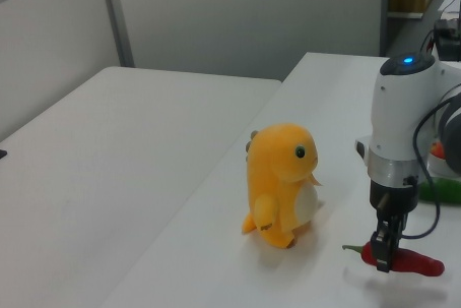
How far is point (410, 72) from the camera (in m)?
0.801
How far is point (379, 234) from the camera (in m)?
0.945
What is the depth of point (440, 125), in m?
0.830
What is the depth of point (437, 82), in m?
0.820
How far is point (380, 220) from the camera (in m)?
0.950
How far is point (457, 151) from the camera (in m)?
0.781
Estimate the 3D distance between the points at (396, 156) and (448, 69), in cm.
13.3
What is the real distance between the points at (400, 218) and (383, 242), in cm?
7.3
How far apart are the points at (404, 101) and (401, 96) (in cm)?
0.8
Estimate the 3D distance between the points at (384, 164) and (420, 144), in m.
0.057
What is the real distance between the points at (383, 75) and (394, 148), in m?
0.103
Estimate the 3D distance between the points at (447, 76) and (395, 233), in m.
0.260
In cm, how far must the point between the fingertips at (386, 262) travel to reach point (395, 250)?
2.6
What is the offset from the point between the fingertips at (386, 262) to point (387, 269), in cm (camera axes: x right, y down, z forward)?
-0.3, 1.0, -2.5
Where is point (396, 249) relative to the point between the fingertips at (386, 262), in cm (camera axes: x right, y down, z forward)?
1.7, -2.2, -0.2
